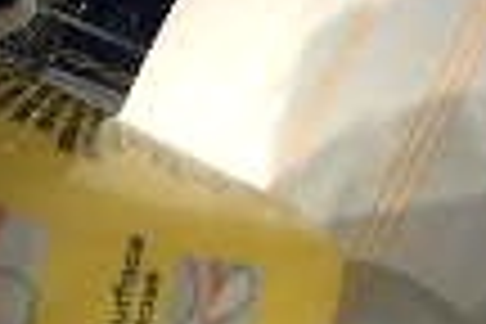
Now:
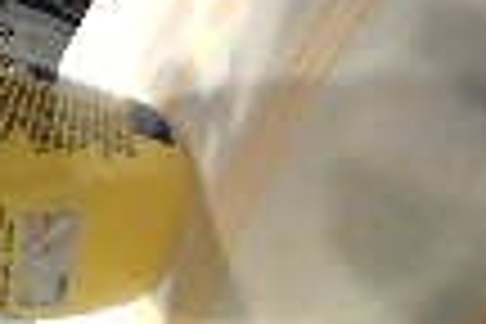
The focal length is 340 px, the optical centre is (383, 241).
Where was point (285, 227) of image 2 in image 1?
out of view
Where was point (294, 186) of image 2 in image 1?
out of view
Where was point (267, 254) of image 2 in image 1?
out of view
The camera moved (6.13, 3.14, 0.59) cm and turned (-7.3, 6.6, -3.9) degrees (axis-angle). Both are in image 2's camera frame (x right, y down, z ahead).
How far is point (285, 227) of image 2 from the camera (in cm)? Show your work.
In image 1: out of view, so can't triangulate
Depth by eye ≈ 6.5 cm
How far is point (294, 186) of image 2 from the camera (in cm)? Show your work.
In image 1: out of view, so can't triangulate
Depth by eye ≈ 6.6 cm
